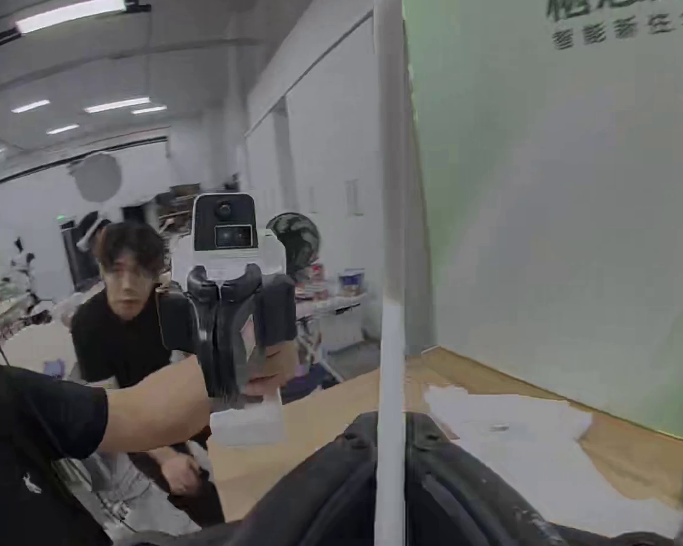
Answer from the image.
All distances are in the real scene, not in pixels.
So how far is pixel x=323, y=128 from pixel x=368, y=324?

About 167.2 centimetres

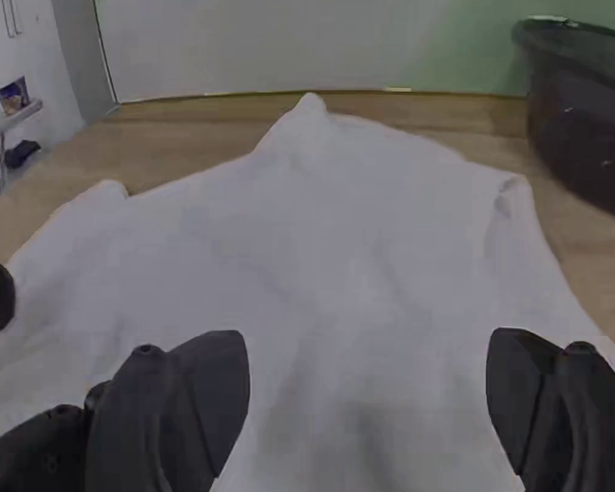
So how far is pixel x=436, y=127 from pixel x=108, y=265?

About 42.5 centimetres

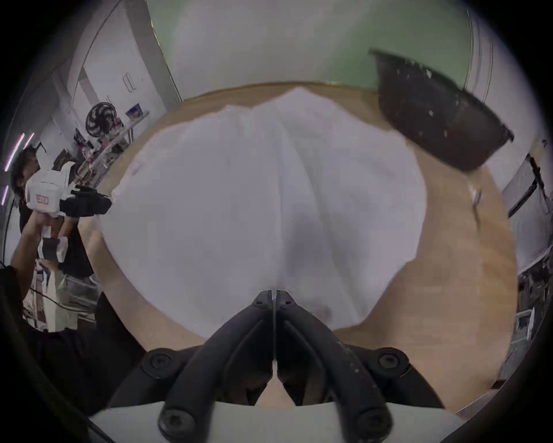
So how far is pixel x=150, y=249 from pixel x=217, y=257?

About 9.6 centimetres

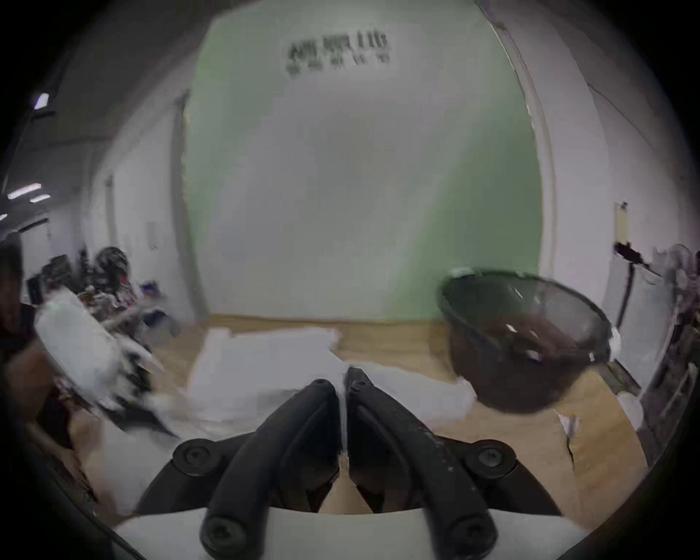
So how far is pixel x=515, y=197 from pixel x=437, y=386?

About 51.9 centimetres

